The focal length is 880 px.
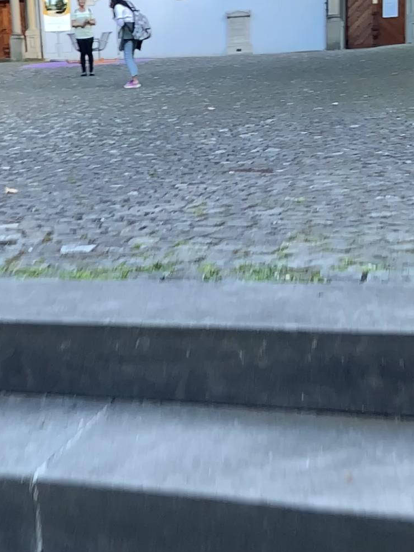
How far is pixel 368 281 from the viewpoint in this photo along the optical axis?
1.83 meters

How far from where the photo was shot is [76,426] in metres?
1.49

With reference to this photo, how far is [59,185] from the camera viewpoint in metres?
3.95

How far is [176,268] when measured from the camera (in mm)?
2138

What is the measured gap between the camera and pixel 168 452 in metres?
1.39

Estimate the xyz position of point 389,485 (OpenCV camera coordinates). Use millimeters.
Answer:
(251, 290, 1269)

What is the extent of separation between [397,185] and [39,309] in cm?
212

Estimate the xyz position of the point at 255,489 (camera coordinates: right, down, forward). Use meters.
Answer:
(0.07, 0.30, 1.27)

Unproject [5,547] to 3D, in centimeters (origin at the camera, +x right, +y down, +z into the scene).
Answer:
(-30, 40, 131)

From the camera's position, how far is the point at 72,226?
2.96 metres

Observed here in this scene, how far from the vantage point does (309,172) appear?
3943 mm

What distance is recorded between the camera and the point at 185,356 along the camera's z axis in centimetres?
154

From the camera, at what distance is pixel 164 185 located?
12.5 feet
